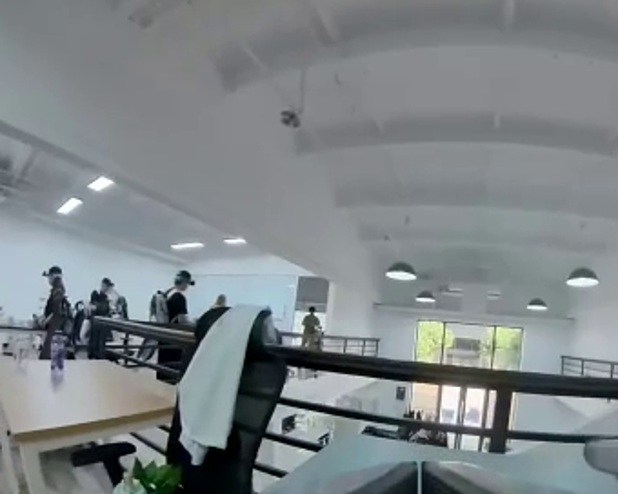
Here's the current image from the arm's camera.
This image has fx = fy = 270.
Of the point at (597,382) and the point at (502,108), which has the smaller depth? Format: JSON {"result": "point at (597,382)"}
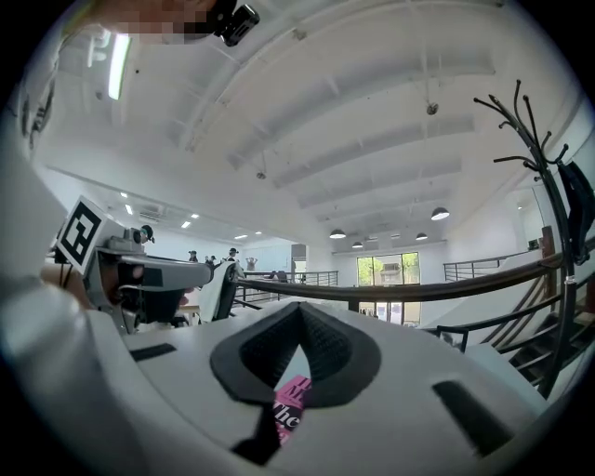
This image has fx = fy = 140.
Of the point at (393,169) and the point at (357,136), which has the smaller depth? Format: JSON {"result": "point at (357,136)"}
